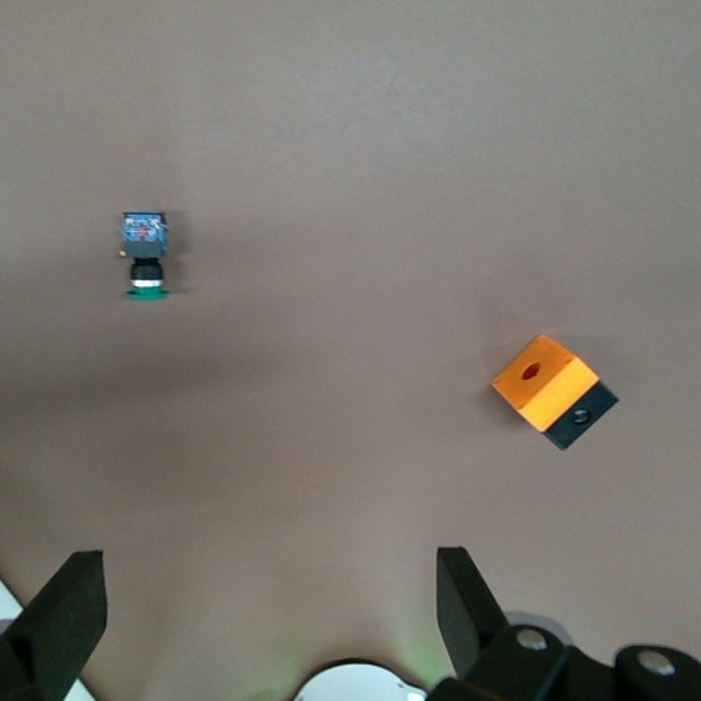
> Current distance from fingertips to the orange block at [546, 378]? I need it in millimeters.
427
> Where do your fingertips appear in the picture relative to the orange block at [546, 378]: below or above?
below
